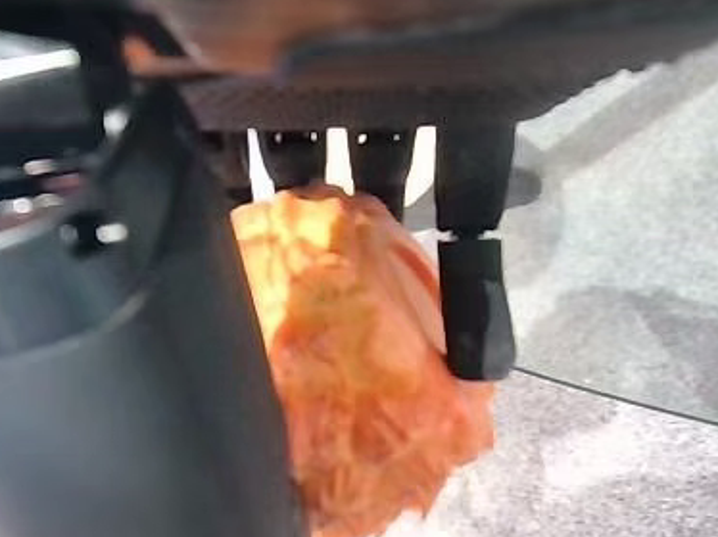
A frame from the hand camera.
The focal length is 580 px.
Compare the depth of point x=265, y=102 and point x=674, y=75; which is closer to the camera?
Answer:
point x=265, y=102
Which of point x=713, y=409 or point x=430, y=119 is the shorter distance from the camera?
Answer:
point x=430, y=119
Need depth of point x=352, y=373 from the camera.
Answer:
11.5 centimeters
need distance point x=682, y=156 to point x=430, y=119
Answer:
58.3 centimeters
